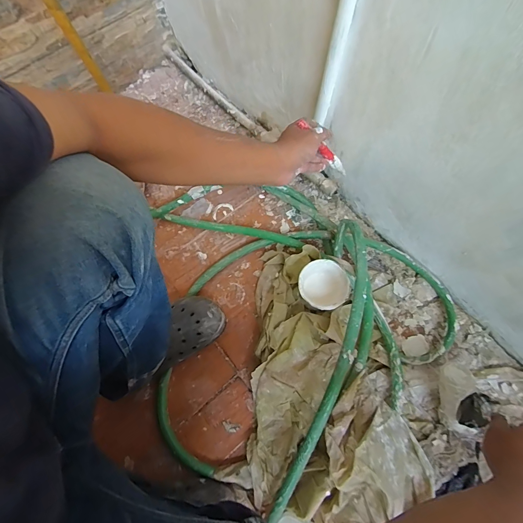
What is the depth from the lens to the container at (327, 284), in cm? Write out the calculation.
Opposite edges: (297, 286), (350, 286)
True size across the line of sight ≈ 10.1 cm
Apparent size = 350 - 297 = 53 px
Focal length ≈ 320 px
Distance = focal length × true size / apparent size = 320 × 10.1 / 53 = 61.0 cm
